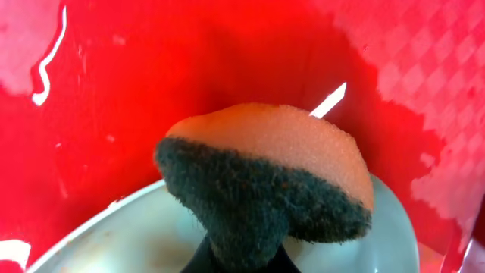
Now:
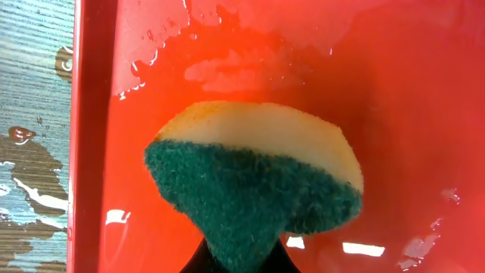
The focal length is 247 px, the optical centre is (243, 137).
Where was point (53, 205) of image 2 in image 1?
out of view
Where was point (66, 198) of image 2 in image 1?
out of view
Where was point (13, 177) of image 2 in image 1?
out of view
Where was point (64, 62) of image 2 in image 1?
out of view
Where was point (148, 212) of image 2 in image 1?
out of view
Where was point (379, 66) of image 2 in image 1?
[159, 92]
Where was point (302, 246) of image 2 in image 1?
out of view
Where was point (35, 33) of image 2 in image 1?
out of view
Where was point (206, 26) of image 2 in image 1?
out of view
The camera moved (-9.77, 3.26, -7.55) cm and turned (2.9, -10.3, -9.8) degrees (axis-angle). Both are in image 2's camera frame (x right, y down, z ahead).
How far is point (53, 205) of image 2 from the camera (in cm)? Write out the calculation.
Match in image 1: out of view, so can't triangulate
Depth by eye ≈ 15.1 cm
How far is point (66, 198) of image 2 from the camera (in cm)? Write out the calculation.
Match in image 1: out of view, so can't triangulate
Depth by eye ≈ 15.1 cm
